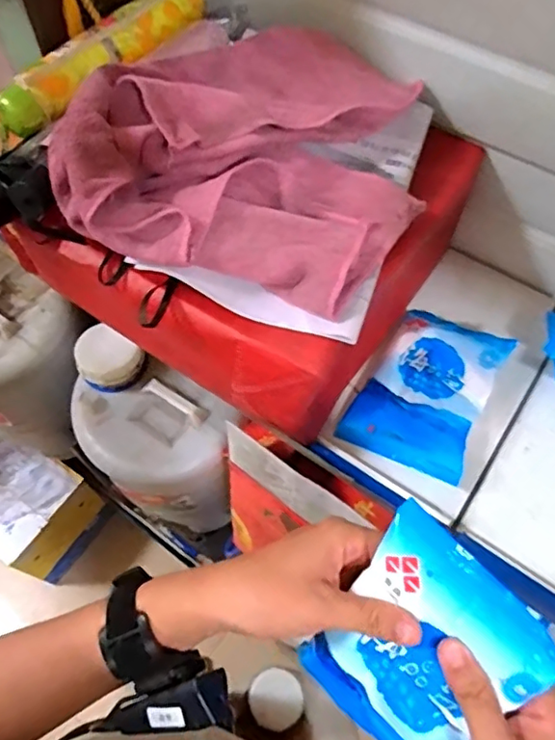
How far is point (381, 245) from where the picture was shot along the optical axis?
0.470 m

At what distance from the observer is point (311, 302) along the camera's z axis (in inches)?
17.17

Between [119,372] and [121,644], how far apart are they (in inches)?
20.74

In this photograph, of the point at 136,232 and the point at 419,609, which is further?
the point at 136,232

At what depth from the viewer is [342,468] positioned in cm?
54.0

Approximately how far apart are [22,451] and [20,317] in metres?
0.519

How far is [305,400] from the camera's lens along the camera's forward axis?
46.4 centimetres

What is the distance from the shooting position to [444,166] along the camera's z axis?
1.771 feet

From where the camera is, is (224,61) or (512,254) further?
(512,254)

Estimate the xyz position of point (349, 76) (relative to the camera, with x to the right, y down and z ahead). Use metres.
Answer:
(0.067, -0.274, 0.537)

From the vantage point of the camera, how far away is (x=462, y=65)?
1.786ft

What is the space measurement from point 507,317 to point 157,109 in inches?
16.75

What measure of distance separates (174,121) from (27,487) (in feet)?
3.500

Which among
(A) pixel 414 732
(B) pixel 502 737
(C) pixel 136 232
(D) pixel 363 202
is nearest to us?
(B) pixel 502 737

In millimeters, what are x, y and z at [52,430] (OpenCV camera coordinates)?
(-403, 108, 1029)

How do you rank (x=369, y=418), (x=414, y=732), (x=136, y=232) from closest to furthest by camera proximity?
(x=414, y=732), (x=136, y=232), (x=369, y=418)

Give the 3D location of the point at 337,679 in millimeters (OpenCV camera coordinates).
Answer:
(39, 201, 372)

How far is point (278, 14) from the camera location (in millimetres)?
620

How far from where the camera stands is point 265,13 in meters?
0.623

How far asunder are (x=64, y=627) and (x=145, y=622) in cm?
6.1

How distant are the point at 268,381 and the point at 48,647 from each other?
236 millimetres

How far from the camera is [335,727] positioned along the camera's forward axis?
3.222ft

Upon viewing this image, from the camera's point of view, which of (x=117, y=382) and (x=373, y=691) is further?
(x=117, y=382)
